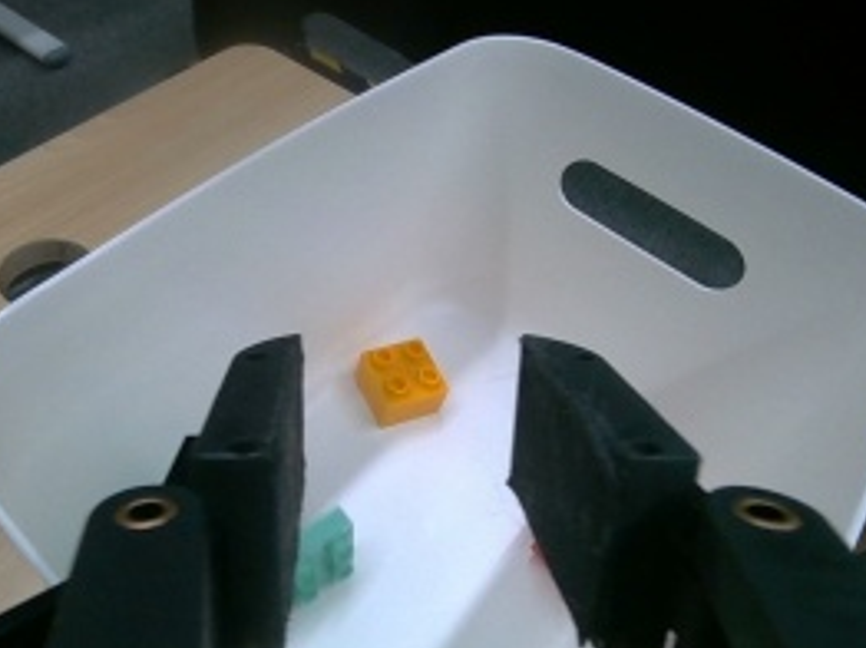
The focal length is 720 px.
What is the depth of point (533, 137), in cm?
30.4
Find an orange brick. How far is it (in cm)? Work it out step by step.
Position in the image: (401, 378)
Edges: (362, 393), (442, 370)
Size in pixels = sqrt((442 - 362)^2 + (393 - 370)^2) = 83 px
Real size: about 3.8 cm
Distance from the camera = focal length * real size / size in pixels = 720 * 3.8 / 83 = 33.0 cm
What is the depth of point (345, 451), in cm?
32.3
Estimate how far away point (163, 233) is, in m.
0.200
